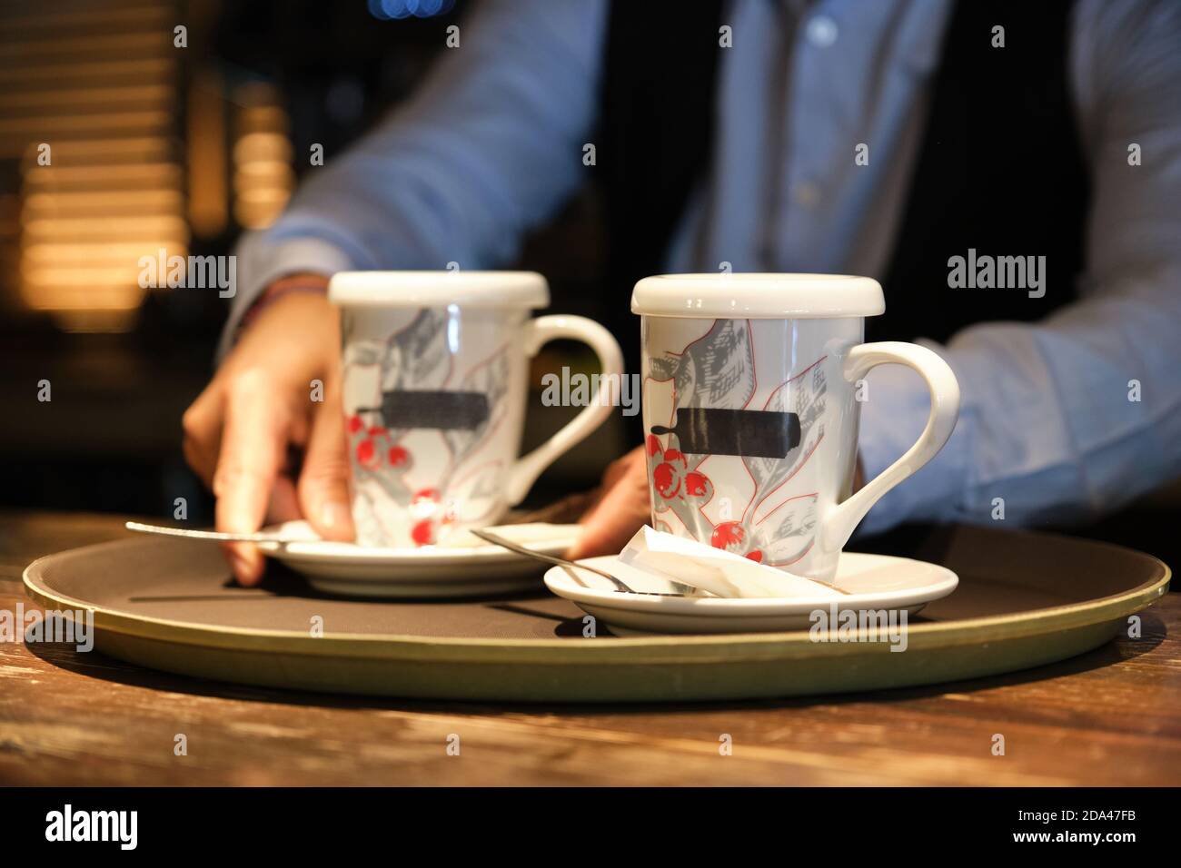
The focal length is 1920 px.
- What is the longest dimension of the round serving tray (cm)?
- about 37.9cm
- How long is the teacup lid @ x=757, y=295 at its longest point (cm)?
- about 8.9cm
- Whats the length of the white saucer @ x=744, y=613
Use cm.
- about 13.8cm
